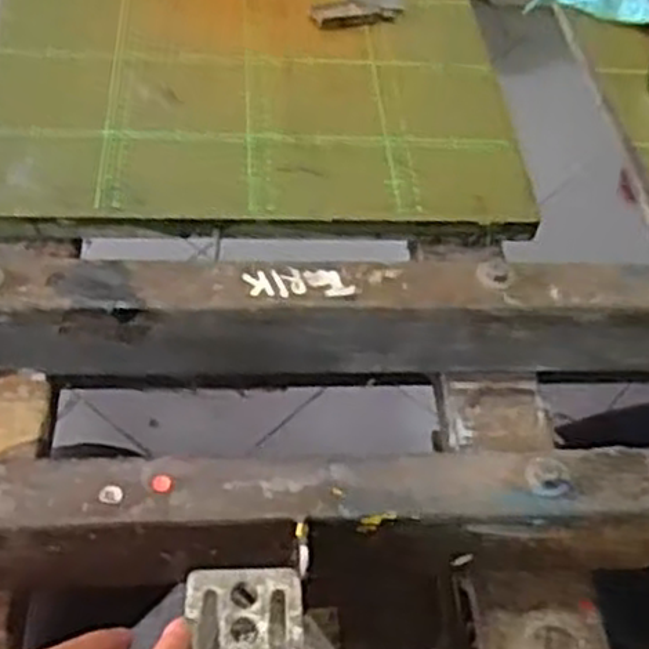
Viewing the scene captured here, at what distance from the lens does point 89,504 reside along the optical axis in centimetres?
45.7

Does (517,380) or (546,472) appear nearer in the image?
(546,472)

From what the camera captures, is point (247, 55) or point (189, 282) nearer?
point (189, 282)

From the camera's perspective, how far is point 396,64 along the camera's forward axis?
2.623 ft

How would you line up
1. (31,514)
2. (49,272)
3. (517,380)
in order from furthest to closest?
(517,380), (49,272), (31,514)

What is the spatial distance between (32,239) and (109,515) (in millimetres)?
267

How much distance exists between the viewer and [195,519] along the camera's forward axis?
458mm

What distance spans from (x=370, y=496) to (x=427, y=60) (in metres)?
0.448

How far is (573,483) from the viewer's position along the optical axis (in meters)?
0.490

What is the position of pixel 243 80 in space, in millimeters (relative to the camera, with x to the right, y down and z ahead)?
(-62, -189, 773)

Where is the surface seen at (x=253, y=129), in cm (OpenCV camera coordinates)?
(-5.2, -14.3, 72.9)

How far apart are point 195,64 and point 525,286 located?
1.142 ft

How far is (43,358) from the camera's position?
56.9 cm

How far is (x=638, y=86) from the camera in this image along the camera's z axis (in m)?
0.810

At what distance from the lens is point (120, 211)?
658 millimetres

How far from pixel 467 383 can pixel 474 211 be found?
0.144 m

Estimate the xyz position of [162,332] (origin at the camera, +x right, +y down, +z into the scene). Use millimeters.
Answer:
(-92, 4, 565)

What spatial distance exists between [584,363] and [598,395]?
1.259 m

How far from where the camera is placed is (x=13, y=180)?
0.657 meters

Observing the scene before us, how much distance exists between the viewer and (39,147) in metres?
0.685

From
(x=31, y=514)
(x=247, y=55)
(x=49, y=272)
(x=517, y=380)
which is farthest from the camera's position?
(x=247, y=55)

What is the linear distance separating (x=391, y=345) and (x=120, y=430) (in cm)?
122.6

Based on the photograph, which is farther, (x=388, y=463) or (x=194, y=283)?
(x=194, y=283)
